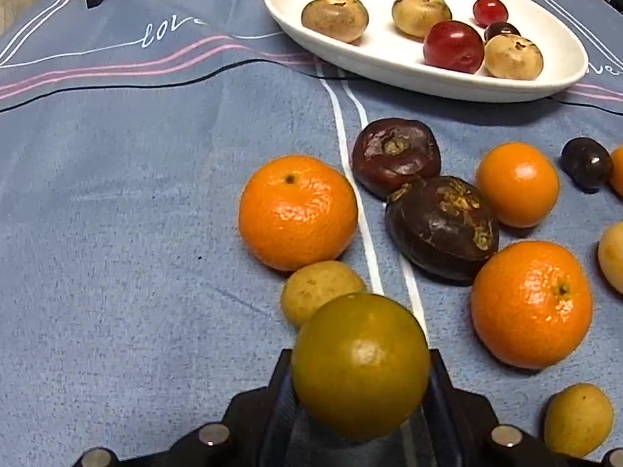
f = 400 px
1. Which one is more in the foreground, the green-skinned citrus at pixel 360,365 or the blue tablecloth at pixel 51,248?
The green-skinned citrus is closest.
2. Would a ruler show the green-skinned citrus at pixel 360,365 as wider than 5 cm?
no
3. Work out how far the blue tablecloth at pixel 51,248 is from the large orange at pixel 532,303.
About 19.9 cm.
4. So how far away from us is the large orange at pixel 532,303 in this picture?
Approximately 11.8 cm.
